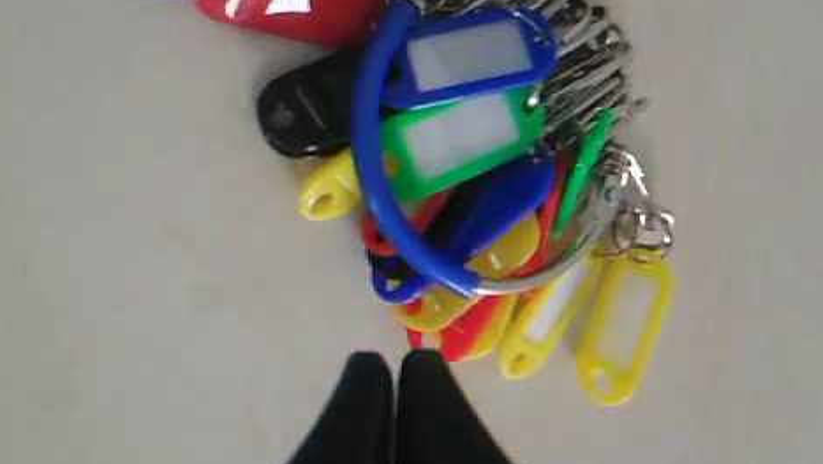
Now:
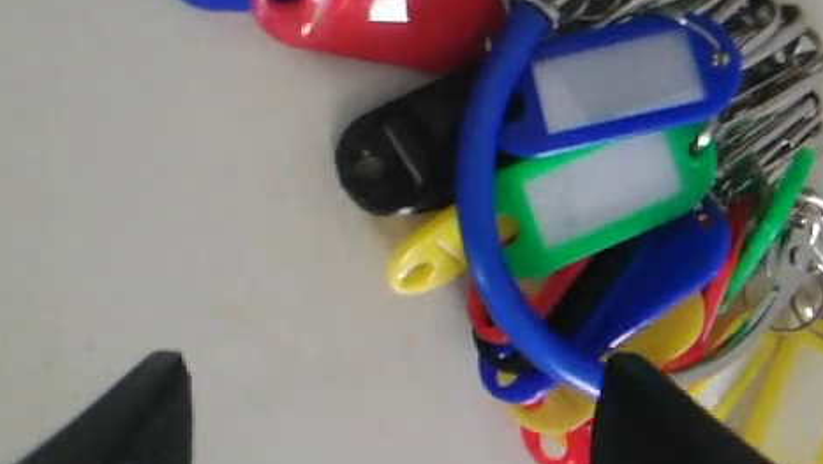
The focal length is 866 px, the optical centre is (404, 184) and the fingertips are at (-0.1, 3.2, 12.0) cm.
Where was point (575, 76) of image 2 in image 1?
[438, 50]
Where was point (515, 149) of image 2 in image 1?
[395, 103]
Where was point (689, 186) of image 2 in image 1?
[524, 134]
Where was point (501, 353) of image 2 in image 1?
[389, 264]
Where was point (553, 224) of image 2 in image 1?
[425, 161]
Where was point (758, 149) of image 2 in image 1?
[578, 112]
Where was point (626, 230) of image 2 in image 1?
[479, 167]
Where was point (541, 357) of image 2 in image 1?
[421, 264]
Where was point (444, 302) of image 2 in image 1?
[343, 227]
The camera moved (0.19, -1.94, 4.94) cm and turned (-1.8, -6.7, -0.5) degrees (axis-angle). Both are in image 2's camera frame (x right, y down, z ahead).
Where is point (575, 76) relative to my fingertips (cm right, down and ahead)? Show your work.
Match in image 1: (438, 50)
Lens distortion: small
Corrected for the turn = (438, 50) rotated by (1.8, 6.7, 0.5) degrees = (542, 21)
Disparity in y = 21 - 76 = -55 px
Pixels from centre = 21 - 184 = -163 px
Depth = (focal length * move down - pixels from centre * move ahead) / disparity = (866 * (-1.94) - (-163) * 4.94) / (-55) = (-1680.04 - (-805.22)) / (-55) = -874.82 / (-55) = 15.9 cm
Right of the camera = (x - centre x) * depth / focal length = (575 - 404) * 15.9 / 866 = 3.1 cm
Down from the camera = (y - centre y) * depth / focal length = (76 - 184) * 15.9 / 866 = -2.0 cm
Offset = (right, down, depth) - fingertips = (3.1, -2.0, 15.9) - (-0.1, 3.2, 12.0) = (3.2, -5.2, 3.9) cm
If I closed now, would that point be between the fingertips? no
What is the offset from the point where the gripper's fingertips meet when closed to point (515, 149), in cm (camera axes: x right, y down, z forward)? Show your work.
Match in image 1: (395, 103)
Lens distortion: small
Corrected for the turn = (395, 103) rotated by (1.8, 6.7, 0.5) degrees = (498, 75)
Disparity in y = 75 - 149 = -74 px
Pixels from centre = 75 - 184 = -109 px
Depth = (focal length * move down - pixels from centre * move ahead) / disparity = (866 * (-1.94) - (-109) * 4.94) / (-74) = (-1680.04 - (-538.46)) / (-74) = -1141.58 / (-74) = 15.4 cm
Right of the camera = (x - centre x) * depth / focal length = (515 - 404) * 15.4 / 866 = 2.0 cm
Down from the camera = (y - centre y) * depth / focal length = (149 - 184) * 15.4 / 866 = -0.6 cm
Offset = (right, down, depth) - fingertips = (2.0, -0.6, 15.4) - (-0.1, 3.2, 12.0) = (2.1, -3.8, 3.4) cm
If I closed now, would that point be between the fingertips? no
